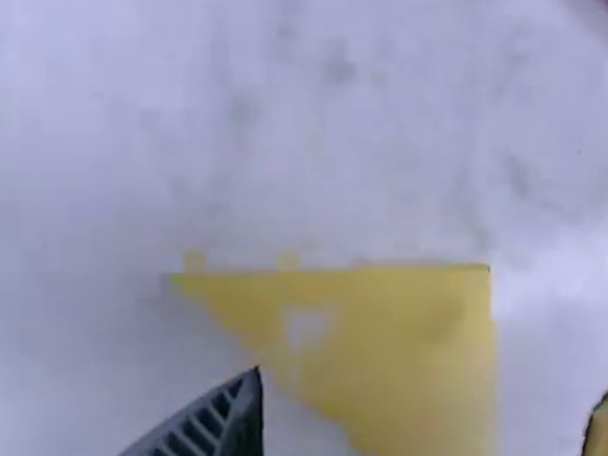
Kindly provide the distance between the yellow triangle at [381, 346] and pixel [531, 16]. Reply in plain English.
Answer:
Measured in 3D, the distance from the yellow triangle at [381, 346] to pixel [531, 16] is 0.073 m.
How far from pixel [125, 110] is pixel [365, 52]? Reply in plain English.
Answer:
The estimated distance from pixel [125, 110] to pixel [365, 52] is 0.048 m.
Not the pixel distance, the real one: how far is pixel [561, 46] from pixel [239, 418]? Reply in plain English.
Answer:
The segment joining pixel [561, 46] and pixel [239, 418] has a length of 0.096 m.
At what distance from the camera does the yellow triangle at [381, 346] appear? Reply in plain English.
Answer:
The yellow triangle at [381, 346] appears at a camera distance of 0.142 m.
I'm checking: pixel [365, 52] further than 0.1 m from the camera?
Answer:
yes
